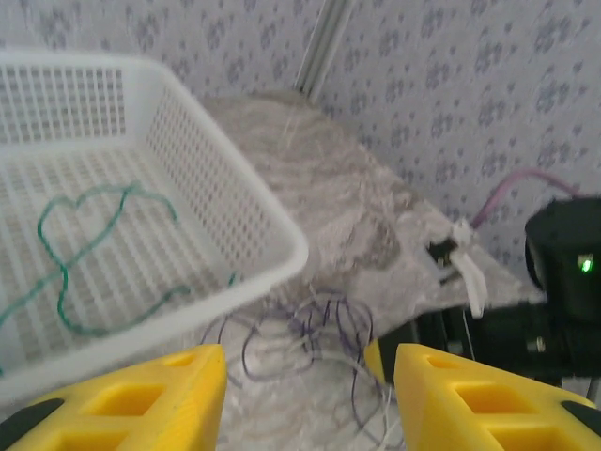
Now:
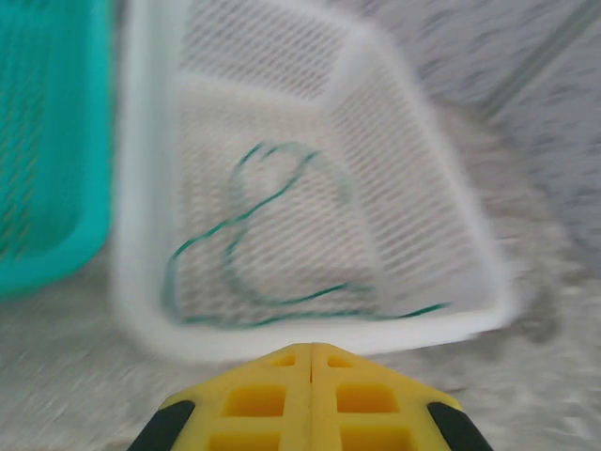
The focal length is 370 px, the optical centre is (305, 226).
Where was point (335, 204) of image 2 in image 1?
[168, 221]
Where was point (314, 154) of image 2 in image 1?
[133, 185]
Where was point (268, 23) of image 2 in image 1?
[38, 81]
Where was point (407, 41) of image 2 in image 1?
[201, 54]
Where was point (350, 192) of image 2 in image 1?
[179, 205]
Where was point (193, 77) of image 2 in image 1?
out of view
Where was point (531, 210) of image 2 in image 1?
[359, 163]
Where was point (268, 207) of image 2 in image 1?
[97, 247]
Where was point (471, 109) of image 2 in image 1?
[289, 93]
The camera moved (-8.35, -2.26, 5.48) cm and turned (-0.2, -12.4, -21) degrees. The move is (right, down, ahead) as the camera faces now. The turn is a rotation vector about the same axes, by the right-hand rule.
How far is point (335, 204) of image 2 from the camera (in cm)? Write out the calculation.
Match in image 1: (168, 221)
Lens distortion: small
Corrected for the turn = (168, 221) rotated by (0.2, 12.4, 21) degrees = (262, 188)
Parallax in x = 262 - 335 = -73 px
Pixels from centre = 262 - 305 = -43 px
Depth = (focal length · move right - pixels from centre · move ahead) / parallax = (370 · (-8.35) - (-43) · 5.48) / (-73) = (-3089.5 - (-235.64)) / (-73) = -2853.86 / (-73) = 39.1 cm
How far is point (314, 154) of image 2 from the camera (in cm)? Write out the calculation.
Match in image 1: (133, 185)
Lens distortion: small
Corrected for the turn = (133, 185) rotated by (0.2, 12.4, 21) degrees = (245, 145)
Parallax in x = 245 - 314 = -69 px
Pixels from centre = 245 - 305 = -60 px
Depth = (focal length · move right - pixels from centre · move ahead) / parallax = (370 · (-8.35) - (-60) · 5.48) / (-69) = (-3089.5 - (-328.8)) / (-69) = -2760.7 / (-69) = 40.0 cm
